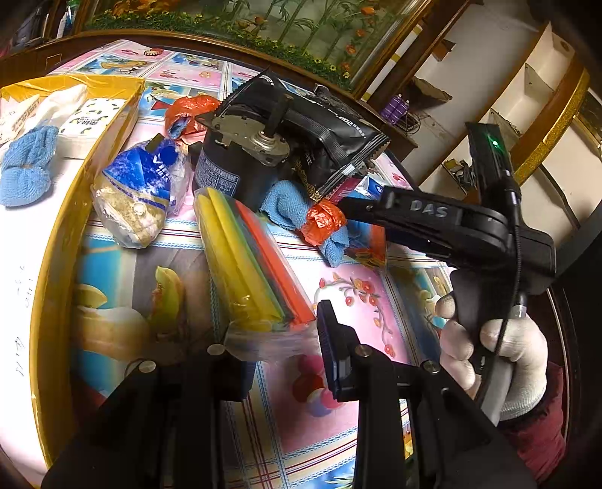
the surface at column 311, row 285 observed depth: 159 mm
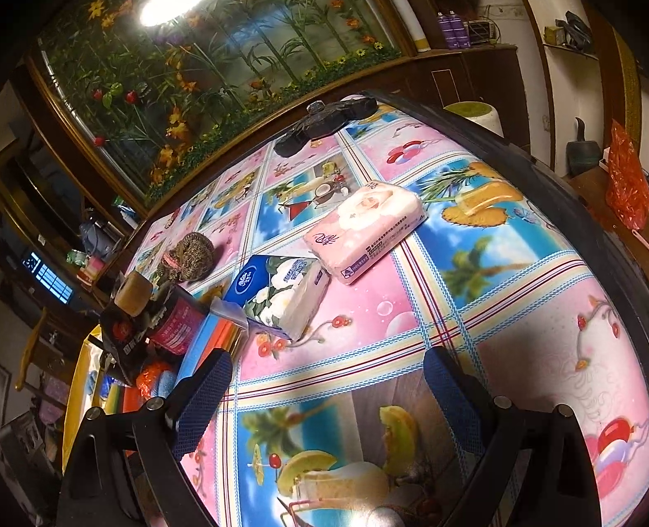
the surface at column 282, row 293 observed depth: 157 mm
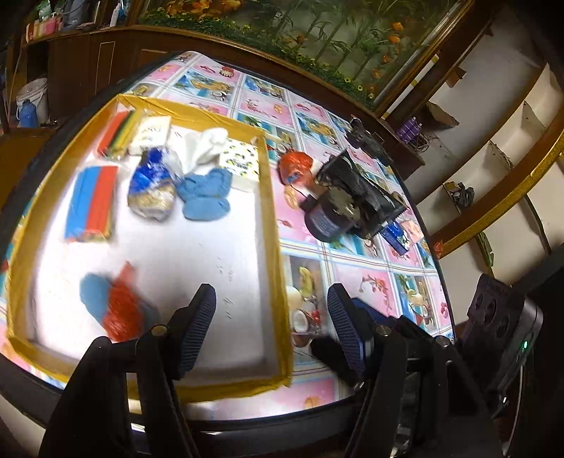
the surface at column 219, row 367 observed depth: 152 mm
